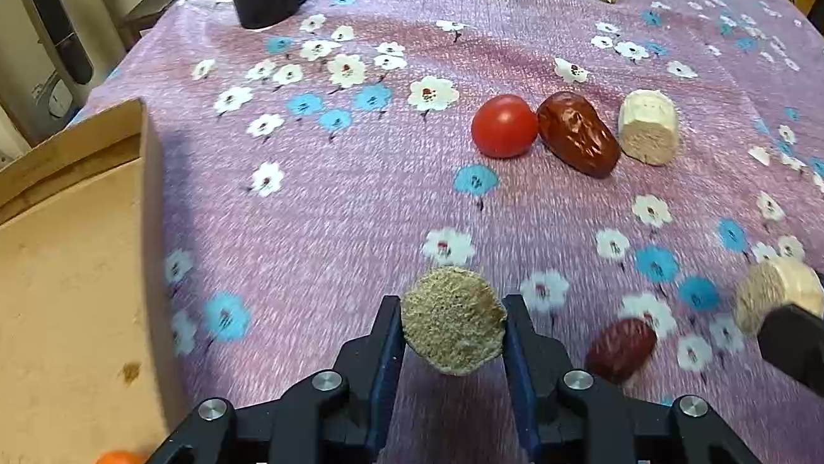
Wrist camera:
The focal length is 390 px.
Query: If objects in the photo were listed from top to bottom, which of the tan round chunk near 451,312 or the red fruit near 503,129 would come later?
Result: the tan round chunk
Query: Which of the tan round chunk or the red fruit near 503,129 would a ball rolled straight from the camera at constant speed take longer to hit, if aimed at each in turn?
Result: the red fruit
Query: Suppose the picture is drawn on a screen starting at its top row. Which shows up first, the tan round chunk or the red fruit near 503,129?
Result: the red fruit
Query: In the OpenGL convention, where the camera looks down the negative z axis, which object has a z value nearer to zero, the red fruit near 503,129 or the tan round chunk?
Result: the tan round chunk
